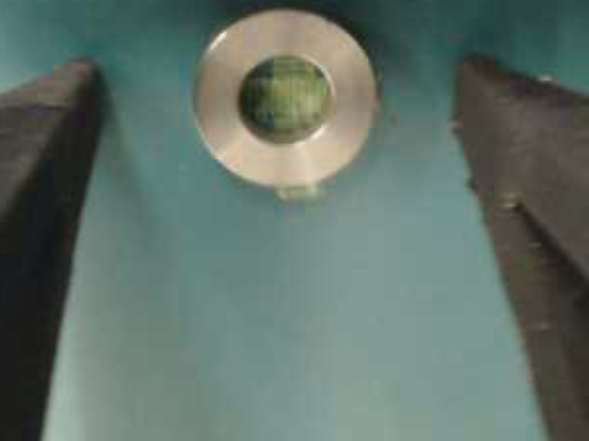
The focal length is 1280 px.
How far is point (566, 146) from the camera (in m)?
0.117
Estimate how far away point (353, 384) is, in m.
0.180
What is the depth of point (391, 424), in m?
0.182
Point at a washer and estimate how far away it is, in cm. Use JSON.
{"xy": [286, 99], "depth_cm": 16.8}
